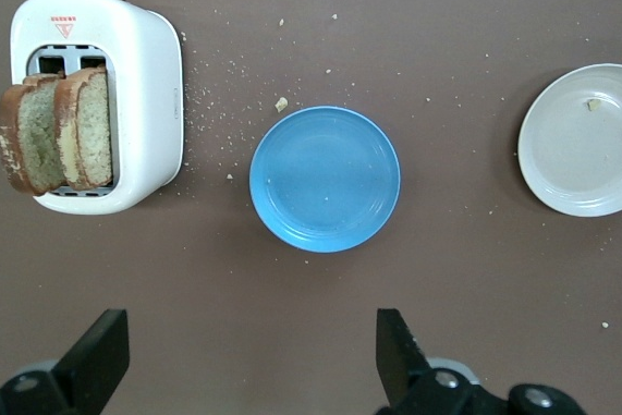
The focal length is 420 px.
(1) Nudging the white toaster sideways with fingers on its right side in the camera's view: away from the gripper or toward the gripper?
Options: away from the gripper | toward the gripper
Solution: away from the gripper
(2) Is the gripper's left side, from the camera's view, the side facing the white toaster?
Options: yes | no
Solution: yes
